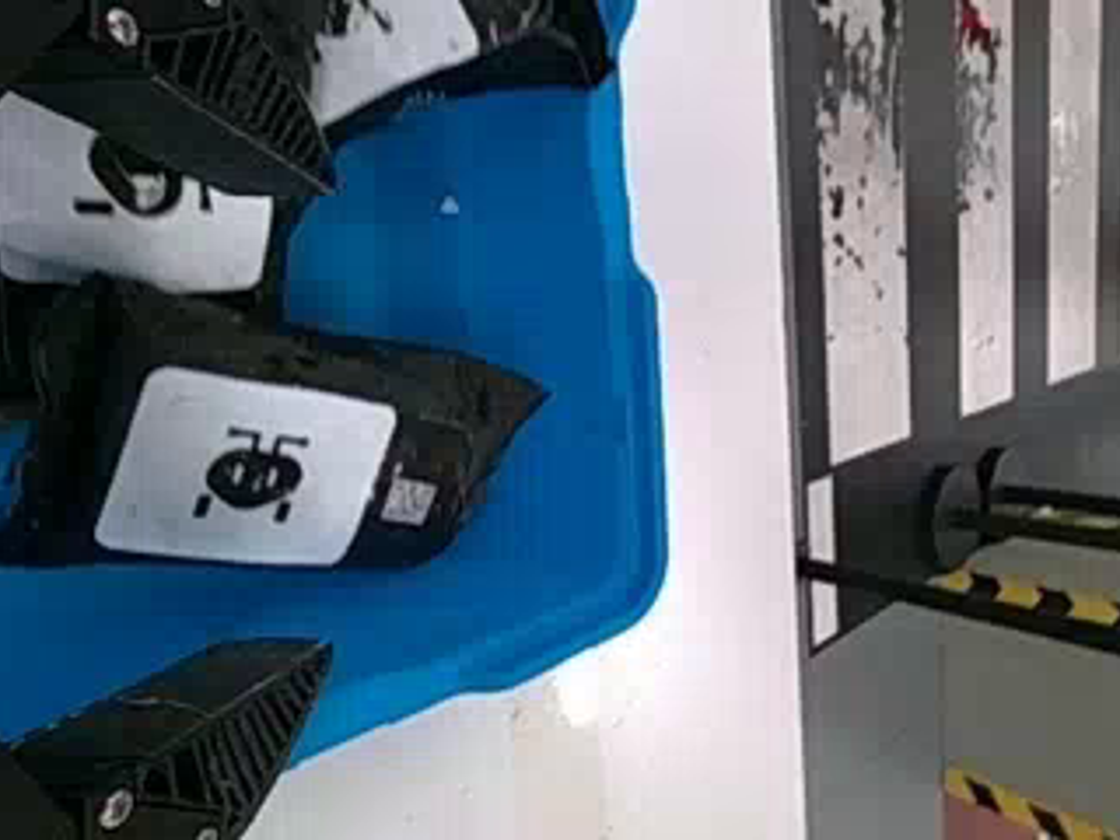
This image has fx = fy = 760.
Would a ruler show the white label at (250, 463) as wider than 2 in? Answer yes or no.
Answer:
Yes
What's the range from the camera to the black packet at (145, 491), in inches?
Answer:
~7.6 in
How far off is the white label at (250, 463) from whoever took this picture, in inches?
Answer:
~8.1 in
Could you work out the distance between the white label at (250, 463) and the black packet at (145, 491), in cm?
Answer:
~2.5 cm
